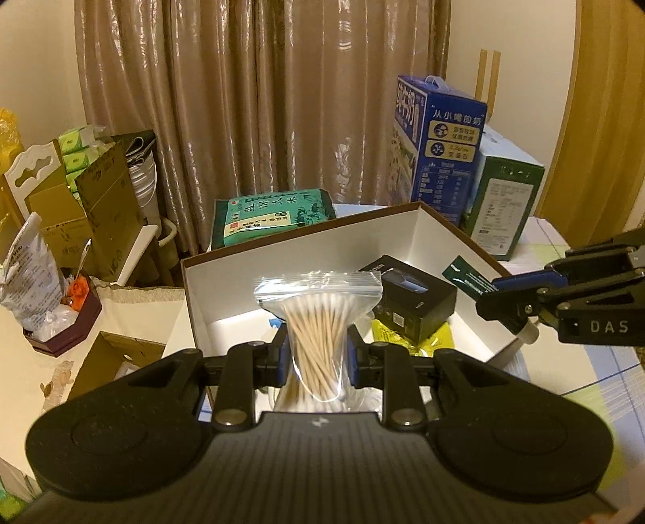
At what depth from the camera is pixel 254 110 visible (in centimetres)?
118.6

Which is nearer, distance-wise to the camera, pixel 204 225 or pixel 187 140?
pixel 187 140

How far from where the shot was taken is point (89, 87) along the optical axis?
102.1 cm

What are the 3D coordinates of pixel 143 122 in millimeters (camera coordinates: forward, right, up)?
(1225, -916, 712)

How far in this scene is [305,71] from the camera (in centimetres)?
111.8

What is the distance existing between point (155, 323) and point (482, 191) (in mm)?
801

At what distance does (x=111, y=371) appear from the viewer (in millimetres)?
531

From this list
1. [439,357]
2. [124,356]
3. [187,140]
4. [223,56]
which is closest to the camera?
[439,357]

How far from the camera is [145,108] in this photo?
45.56 inches

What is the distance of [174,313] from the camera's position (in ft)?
2.409

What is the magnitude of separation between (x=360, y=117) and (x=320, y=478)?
4.580 ft

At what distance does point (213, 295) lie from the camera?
359mm

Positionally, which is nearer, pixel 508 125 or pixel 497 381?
pixel 497 381

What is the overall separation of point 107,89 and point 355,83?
1294 mm

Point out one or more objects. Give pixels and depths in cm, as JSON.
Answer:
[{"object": "box", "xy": [439, 225], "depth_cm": 40.1}]

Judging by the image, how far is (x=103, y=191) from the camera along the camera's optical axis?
815 mm

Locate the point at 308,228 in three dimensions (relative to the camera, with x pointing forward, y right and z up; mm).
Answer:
(364, -17, 40)

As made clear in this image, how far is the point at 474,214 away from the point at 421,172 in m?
0.121
